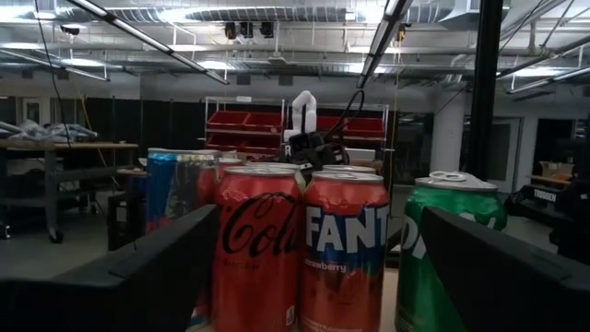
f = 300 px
[request] How far ahead of the fingertips, along the approach axis, is the green can near [454, 192] (inches)?
[reply] 3.6 inches.
[request] Is the gripper more to the left than the green can near [454, 192] is?
[reply] Yes.
